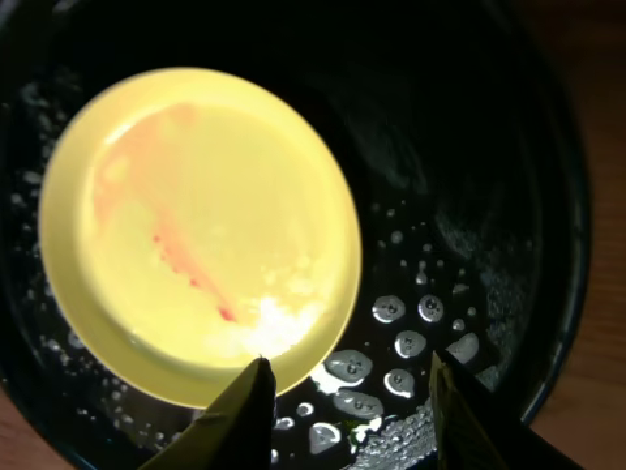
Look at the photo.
camera range to the spot at pixel (16, 78) (centimeters): 25.2
camera range to the spot at pixel (44, 281) (centimeters): 27.8
camera range to the spot at pixel (196, 200) (centimeters): 24.0
